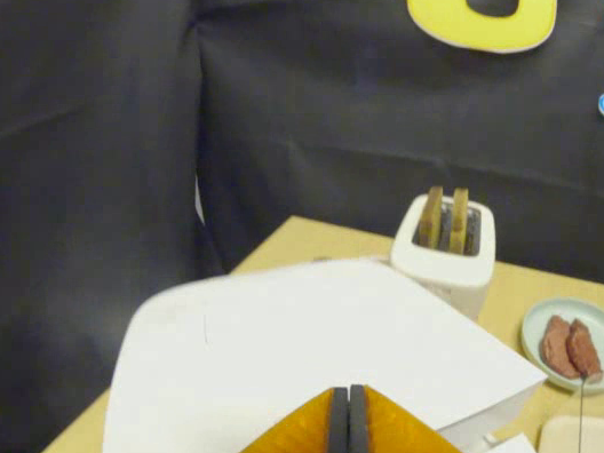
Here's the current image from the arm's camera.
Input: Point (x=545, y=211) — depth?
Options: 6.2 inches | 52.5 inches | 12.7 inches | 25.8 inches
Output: 25.8 inches
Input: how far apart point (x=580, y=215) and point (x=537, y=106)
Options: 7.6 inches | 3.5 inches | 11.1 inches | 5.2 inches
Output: 11.1 inches
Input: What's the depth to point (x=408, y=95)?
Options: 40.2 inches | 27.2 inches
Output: 27.2 inches
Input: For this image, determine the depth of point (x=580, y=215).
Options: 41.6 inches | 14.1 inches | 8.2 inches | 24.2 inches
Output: 24.2 inches
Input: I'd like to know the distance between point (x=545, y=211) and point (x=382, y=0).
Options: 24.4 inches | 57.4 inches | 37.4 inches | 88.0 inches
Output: 24.4 inches
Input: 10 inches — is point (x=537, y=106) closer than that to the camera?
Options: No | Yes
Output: No
